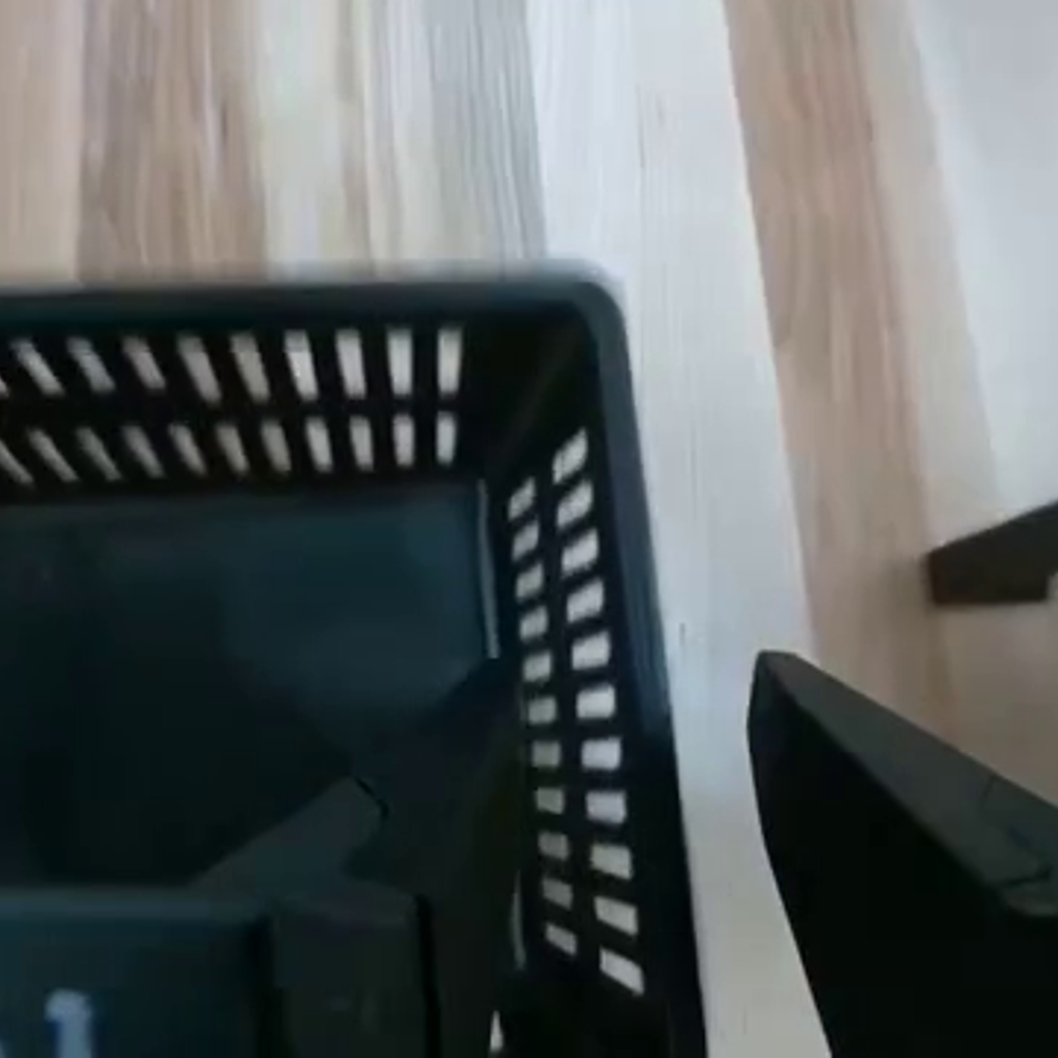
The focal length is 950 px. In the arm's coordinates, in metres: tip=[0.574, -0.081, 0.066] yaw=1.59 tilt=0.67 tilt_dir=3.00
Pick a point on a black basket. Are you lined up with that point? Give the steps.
Black basket: at (4, 524)
Where the gripper would land if lowered vertically: (630, 697)
Error right in the image ≈ -0.096 m
Error up in the image ≈ 0.034 m
Image right, in the arm's axes = (cos(yaw), sin(yaw)) = (cos(1.59), sin(1.59)) = (-0.019, 1.000)
Image up, in the arm's axes = (-sin(yaw), cos(yaw)) = (-1.000, -0.019)
Move = error right × image right + error up × image up = -0.096 × (-0.019, 1.000) + 0.034 × (-1.000, -0.019) = (-0.032, -0.097) m
Target = tip + move = (0.574, -0.081) + (-0.032, -0.097) = (0.542, -0.178) m
Distance to move = √((-0.032)² + (-0.097)²) = 0.102 m
Lined up (within 0.02 m)? 0.102 ≥ 0.02, so no
